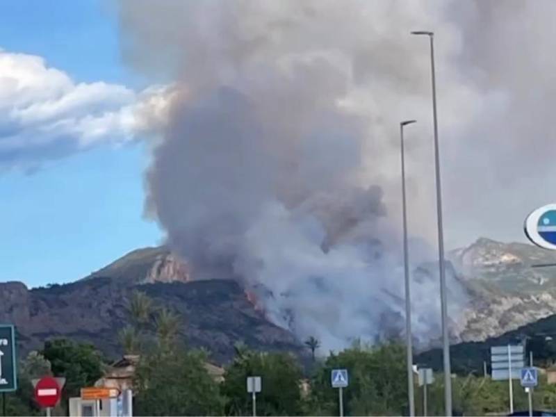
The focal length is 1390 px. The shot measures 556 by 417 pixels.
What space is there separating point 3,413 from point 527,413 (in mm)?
18444

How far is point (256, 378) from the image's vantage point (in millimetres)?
51875

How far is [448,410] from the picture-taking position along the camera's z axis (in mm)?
37406

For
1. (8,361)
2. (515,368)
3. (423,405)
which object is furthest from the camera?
(423,405)

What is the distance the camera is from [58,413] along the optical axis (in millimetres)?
79000

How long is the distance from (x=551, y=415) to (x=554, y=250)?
35867 millimetres

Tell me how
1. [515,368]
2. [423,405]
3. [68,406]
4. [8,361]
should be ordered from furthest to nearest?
1. [68,406]
2. [423,405]
3. [515,368]
4. [8,361]

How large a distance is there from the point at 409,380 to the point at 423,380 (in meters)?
2.38

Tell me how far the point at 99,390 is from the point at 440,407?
1017 inches

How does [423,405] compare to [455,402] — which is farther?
[455,402]

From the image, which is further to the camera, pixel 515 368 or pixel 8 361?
pixel 515 368

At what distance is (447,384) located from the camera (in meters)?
38.1

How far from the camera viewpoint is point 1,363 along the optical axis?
31.0 m

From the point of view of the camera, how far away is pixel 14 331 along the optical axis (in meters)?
31.3

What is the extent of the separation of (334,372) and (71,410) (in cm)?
1668

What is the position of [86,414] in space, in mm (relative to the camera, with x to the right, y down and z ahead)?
(-7875, 8475, 57094)

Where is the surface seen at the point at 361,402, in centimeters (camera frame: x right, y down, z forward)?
(474, 1104, 7919)

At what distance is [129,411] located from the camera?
180 feet

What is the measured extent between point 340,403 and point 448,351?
703 inches

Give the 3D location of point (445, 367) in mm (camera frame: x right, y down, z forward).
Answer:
(4594, 4365, 38156)

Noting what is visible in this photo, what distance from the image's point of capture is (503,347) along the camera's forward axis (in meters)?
49.6

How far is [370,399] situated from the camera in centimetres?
7950
